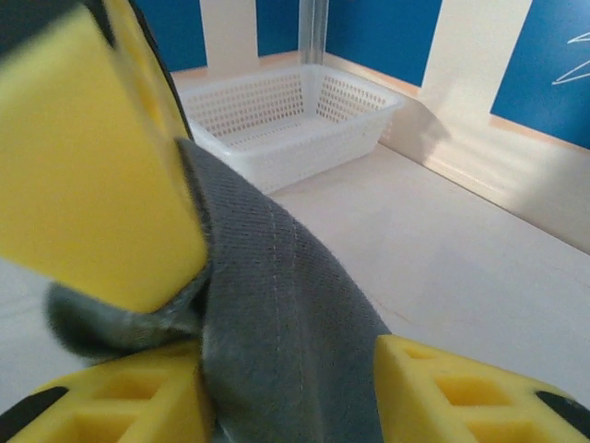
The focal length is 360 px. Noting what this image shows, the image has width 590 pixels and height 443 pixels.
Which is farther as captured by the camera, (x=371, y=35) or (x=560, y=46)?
(x=371, y=35)

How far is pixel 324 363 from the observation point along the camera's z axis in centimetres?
8.6

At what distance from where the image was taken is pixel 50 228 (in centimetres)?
4.7

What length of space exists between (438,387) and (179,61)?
0.67 metres

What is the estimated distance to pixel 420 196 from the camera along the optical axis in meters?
0.57

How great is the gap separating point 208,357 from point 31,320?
413mm

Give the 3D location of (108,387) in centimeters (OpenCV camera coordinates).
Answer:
(-3.5, 3.1, 6.8)

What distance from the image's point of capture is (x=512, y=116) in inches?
19.58

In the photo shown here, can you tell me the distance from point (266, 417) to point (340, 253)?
401mm

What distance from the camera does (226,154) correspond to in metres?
0.47

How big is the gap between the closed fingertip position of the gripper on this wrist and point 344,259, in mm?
373

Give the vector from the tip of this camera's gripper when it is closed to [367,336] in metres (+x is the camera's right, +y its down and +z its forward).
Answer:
(0.018, -0.004, 0.000)

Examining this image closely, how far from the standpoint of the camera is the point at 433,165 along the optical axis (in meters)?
0.63

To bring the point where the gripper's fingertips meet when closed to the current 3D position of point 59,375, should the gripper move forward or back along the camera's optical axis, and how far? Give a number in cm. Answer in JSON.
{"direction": "forward", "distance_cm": 23.9}

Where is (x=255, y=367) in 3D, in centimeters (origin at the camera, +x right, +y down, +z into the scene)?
(-0.7, 2.8, 7.0)

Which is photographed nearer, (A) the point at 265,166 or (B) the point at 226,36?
(A) the point at 265,166

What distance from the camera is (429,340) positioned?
0.37 meters

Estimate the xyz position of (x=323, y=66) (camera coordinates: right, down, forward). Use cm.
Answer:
(6.1, -31.4, 73.5)

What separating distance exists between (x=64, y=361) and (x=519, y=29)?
2.101 ft

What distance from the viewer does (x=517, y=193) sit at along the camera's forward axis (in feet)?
1.73

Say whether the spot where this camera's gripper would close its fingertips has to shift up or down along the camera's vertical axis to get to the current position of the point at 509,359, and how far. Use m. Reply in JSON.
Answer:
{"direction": "down", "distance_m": 0.103}

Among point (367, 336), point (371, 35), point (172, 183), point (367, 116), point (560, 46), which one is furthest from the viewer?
point (371, 35)

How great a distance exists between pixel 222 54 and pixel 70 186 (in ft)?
2.26

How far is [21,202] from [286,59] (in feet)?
2.55

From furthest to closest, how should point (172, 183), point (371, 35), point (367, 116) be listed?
point (371, 35) > point (367, 116) > point (172, 183)

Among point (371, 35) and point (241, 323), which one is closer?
point (241, 323)

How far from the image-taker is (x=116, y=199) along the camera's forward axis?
5.0 cm
